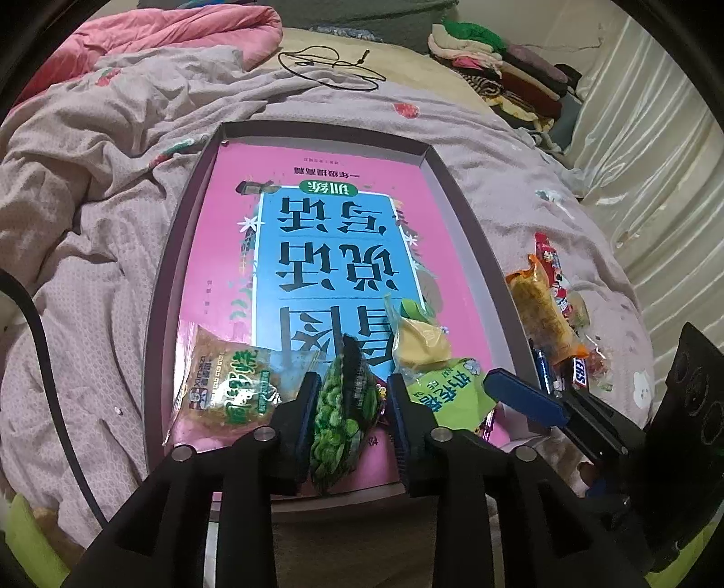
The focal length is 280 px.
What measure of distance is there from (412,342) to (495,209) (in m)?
0.23

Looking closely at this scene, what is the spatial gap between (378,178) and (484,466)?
251mm

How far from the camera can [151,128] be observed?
19.5 centimetres

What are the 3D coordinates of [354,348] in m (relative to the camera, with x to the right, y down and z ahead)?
(-0.001, 0.019, 0.132)

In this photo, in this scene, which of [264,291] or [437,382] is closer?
[437,382]

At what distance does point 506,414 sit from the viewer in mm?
169

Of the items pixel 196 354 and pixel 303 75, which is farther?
pixel 303 75

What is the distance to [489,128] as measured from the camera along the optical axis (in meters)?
0.47

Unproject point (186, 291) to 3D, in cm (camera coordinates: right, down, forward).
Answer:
(-10.6, -1.1, 15.2)

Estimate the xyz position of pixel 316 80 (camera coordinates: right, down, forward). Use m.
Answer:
(-0.071, -0.405, 0.367)

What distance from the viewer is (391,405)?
0.10m

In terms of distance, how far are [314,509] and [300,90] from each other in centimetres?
50.9

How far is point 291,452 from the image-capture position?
0.07 meters

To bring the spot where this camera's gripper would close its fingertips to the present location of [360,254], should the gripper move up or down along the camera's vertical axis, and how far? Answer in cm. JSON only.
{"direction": "up", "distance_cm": 7.4}

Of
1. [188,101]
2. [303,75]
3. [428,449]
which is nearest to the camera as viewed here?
[428,449]

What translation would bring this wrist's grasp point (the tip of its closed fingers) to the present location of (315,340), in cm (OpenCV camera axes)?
(-2.4, -1.6, 3.2)

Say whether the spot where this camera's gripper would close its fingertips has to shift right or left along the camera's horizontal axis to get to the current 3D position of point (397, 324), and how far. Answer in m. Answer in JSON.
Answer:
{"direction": "right", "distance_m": 0.025}

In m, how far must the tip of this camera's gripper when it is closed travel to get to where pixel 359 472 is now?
0.05

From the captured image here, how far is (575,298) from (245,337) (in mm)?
314

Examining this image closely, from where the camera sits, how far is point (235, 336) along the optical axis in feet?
0.49

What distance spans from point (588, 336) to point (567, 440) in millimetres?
140

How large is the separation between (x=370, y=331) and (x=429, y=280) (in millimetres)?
67

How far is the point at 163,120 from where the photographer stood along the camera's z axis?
224 mm

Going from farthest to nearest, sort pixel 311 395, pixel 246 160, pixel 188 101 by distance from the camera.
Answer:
pixel 188 101
pixel 246 160
pixel 311 395

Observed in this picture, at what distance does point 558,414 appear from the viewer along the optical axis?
12.0 centimetres

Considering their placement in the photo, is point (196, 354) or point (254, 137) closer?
point (196, 354)

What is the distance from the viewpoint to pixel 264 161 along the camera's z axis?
8.65 inches
